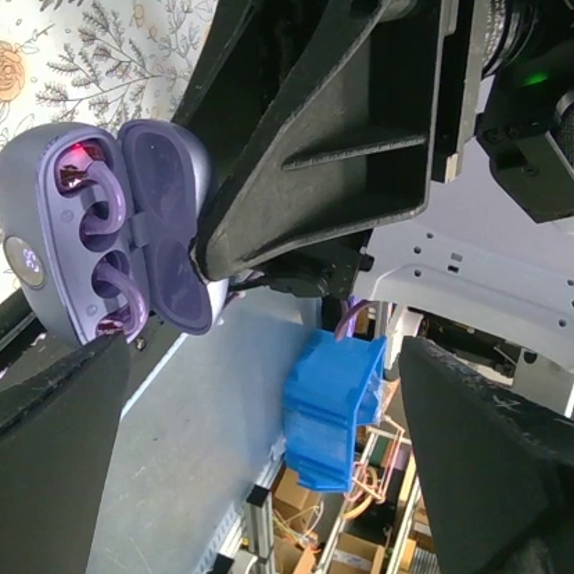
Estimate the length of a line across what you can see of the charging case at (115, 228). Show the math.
Physical span ≈ 4.9 cm
Edge pixels: (4, 238), (198, 222)
Span in pixels = √((198 - 4)² + (238 - 222)²) = 195 px
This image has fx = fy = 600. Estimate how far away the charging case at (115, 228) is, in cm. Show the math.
Distance = focal length × physical span / span in pixels = 600 × 4.9 / 195 = 15.1 cm
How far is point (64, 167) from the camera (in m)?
0.14
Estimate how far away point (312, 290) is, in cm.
46.9
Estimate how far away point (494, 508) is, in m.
0.09
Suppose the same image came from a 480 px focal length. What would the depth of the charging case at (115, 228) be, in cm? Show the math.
Distance = focal length × physical span / span in pixels = 480 × 4.9 / 195 = 12.1 cm
